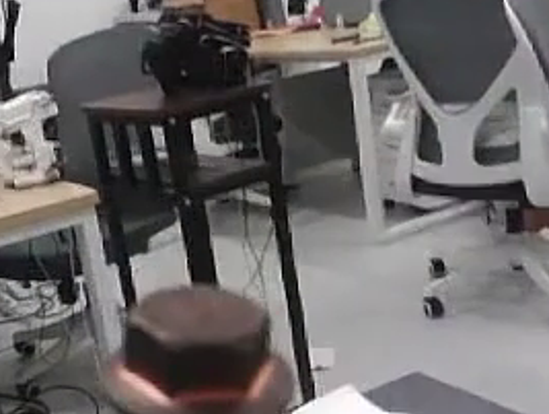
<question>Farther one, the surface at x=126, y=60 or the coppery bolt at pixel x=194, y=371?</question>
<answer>surface at x=126, y=60</answer>
